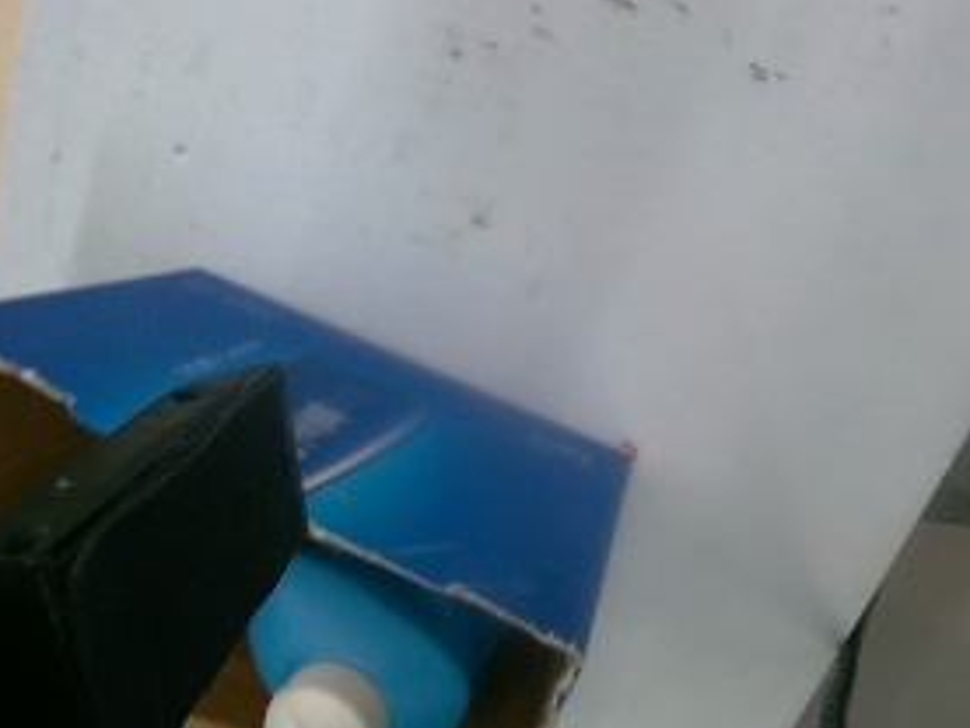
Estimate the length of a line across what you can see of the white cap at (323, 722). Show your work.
Actual size ≈ 3.3 cm
Edge pixels: (267, 722), (386, 722)
Size in the image = 386 - 267 = 119 px
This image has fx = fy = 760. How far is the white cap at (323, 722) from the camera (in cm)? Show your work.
Distance from the camera = focal length * actual size / size in the image = 760 * 3.3 / 119 = 21.1 cm
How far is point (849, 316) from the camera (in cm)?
35.8
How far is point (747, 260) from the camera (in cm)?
35.7
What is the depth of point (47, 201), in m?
0.392
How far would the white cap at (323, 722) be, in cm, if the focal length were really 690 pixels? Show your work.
Distance from the camera = focal length * actual size / size in the image = 690 * 3.3 / 119 = 19.1 cm
